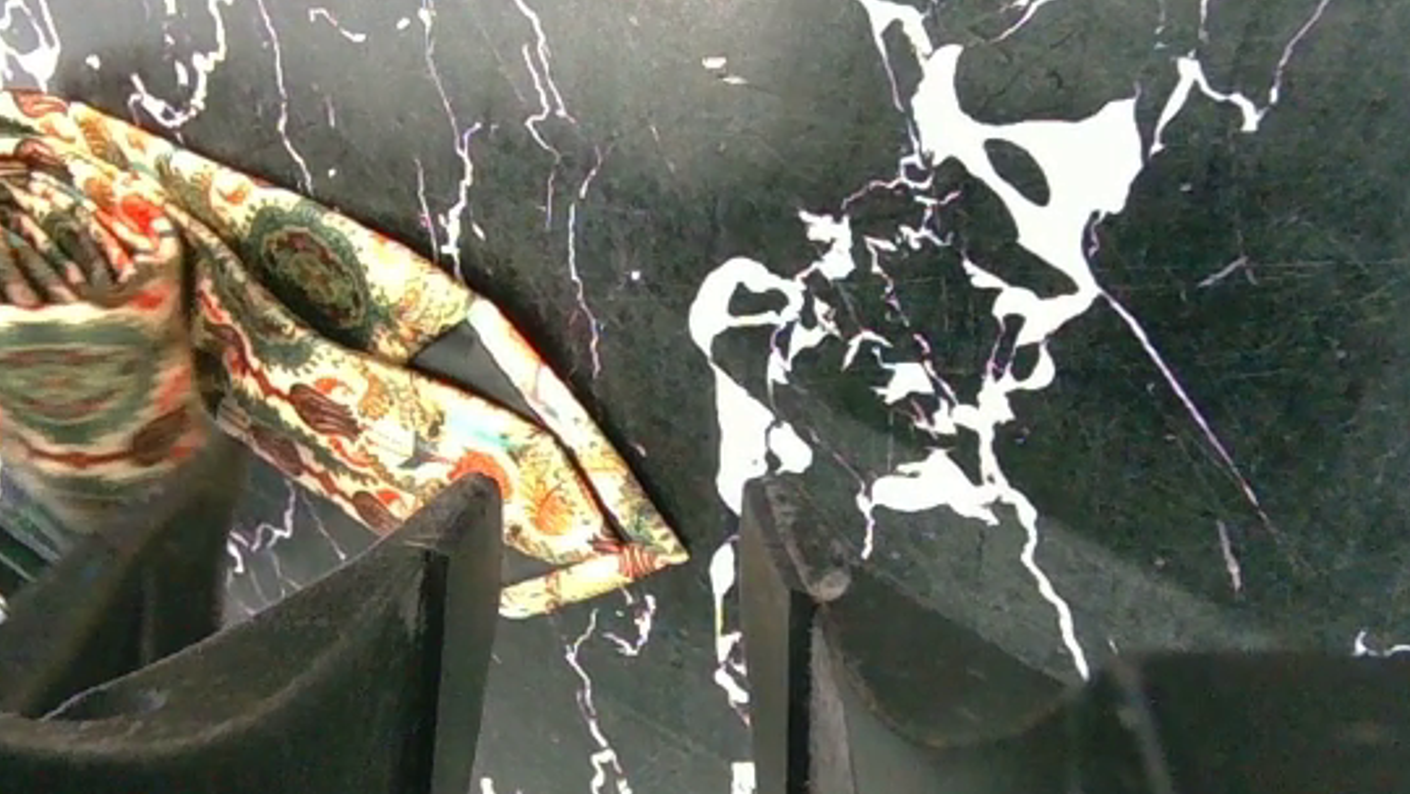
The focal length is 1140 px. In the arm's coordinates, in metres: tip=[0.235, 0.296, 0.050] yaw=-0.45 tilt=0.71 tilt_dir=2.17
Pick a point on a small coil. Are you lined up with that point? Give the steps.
Small coil: pixel (45, 288)
Going straight down, the gripper lands at: (755, 384)
Gap right in the image ≈ -0.156 m
Gap up in the image ≈ -0.018 m, ignoring height (the point only appears above the landing spot because of the viewpoint)
Image right, in the arm's axes = (cos(yaw), sin(yaw)) = (cos(-0.45), sin(-0.45)) = (0.900, -0.435)
Image up, in the arm's axes = (-sin(yaw), cos(yaw)) = (0.435, 0.900)
Move = gap right × image right + gap up × image up = -0.156 × (0.900, -0.435) + (-0.018) × (0.435, 0.900) = (-0.148, 0.052) m
Goal = tip + move = (0.235, 0.296) + (-0.148, 0.052) = (0.087, 0.348) m
Length of the move = √((-0.148)² + 0.052²) = 0.157 m
Lined up (within 0.02 m)? 0.157 ≥ 0.02, so no
